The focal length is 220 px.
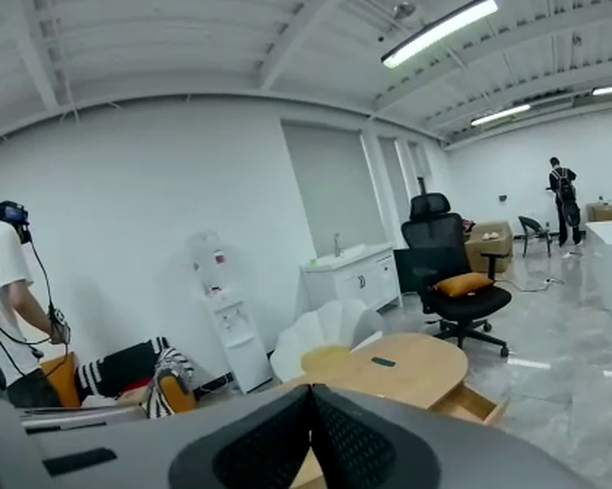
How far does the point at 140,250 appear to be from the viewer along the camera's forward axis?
153.4 centimetres

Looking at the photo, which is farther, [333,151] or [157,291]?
[333,151]

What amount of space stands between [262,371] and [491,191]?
5788mm

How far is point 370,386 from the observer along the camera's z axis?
711mm

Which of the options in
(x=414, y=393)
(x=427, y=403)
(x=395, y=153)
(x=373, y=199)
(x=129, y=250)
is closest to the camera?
(x=427, y=403)

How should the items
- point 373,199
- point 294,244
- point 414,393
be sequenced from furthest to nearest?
point 373,199 > point 294,244 > point 414,393

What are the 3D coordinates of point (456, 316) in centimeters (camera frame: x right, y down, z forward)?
(87.8, 39.3, 108.3)

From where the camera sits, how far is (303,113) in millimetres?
2631

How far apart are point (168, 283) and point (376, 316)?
64.27 inches

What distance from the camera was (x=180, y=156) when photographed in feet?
5.866

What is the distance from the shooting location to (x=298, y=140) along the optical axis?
2.656m

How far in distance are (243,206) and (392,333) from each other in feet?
6.118

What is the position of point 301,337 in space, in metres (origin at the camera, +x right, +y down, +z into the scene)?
(-0.039, 0.753, 1.679)

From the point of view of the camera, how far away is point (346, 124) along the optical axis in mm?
3056

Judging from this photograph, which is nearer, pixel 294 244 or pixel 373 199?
pixel 294 244

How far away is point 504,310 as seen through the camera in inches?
62.23

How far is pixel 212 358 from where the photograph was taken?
1685mm

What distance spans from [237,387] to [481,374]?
6.133 feet

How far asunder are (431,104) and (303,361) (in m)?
4.523

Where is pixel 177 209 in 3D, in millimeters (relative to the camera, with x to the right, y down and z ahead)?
(-1070, -316, 1727)

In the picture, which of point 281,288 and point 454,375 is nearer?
point 454,375

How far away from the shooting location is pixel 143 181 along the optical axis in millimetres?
1604

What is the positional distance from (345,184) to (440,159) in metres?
3.371
